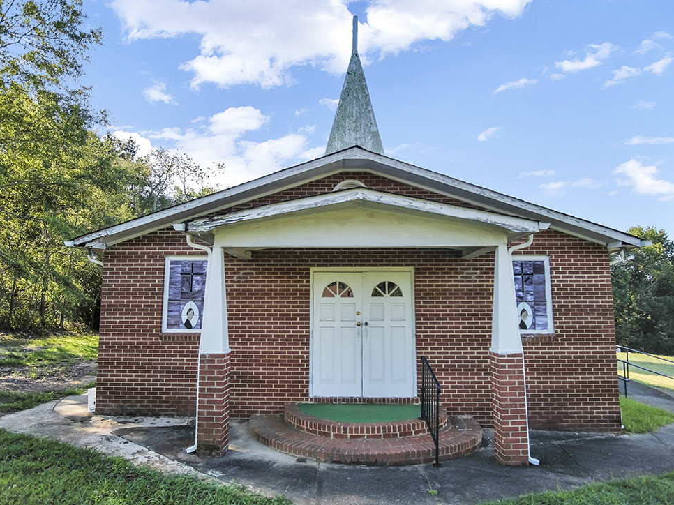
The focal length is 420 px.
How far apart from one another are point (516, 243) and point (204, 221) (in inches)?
197

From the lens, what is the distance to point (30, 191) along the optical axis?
40.9ft

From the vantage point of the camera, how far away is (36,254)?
1299cm

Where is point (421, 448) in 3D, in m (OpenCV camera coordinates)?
(1.05, 2.44, 5.16)

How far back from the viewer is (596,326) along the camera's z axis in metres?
6.79

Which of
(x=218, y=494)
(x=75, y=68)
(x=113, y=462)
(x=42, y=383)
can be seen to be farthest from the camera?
(x=75, y=68)

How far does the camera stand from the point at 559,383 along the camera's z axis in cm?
671

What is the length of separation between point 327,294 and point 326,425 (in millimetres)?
2193

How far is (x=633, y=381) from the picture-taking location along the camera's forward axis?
37.3 ft

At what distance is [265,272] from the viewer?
7078mm

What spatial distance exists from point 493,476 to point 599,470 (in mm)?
1410

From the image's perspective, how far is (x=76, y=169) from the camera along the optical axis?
535 inches

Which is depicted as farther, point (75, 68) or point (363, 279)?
point (75, 68)

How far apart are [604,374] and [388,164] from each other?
4.83 metres

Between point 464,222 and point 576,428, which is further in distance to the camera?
point 576,428

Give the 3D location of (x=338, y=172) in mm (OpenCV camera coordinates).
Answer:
(17, -1363, 7088)

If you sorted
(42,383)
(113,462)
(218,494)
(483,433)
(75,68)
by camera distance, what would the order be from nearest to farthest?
1. (218,494)
2. (113,462)
3. (483,433)
4. (42,383)
5. (75,68)

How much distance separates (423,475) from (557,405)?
3.19m

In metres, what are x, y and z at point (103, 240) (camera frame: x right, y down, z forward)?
(-3.91, -0.21, 6.90)

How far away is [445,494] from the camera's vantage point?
14.1ft

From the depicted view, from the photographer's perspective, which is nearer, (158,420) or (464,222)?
(464,222)

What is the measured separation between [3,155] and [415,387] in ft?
44.1

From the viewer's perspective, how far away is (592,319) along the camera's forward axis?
6805mm
